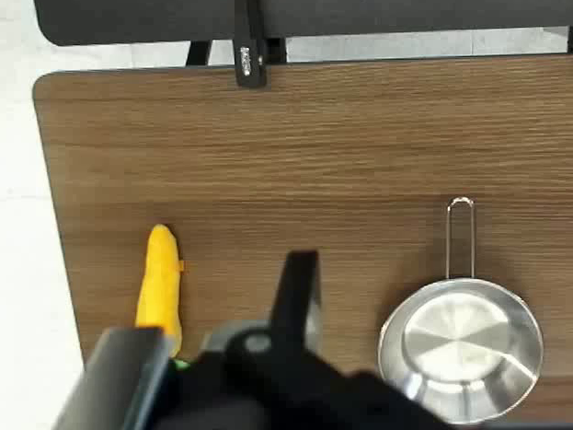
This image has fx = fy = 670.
deeper object, point (479, 19) vs point (77, 279): point (77, 279)
point (239, 165) camera depth (cm): 54.1
depth reading for point (374, 218) (cm): 54.0
point (97, 233) distance from lens (cm): 58.3
depth of point (78, 255) (cm): 59.4
point (161, 197) depth estimate (cm): 56.1
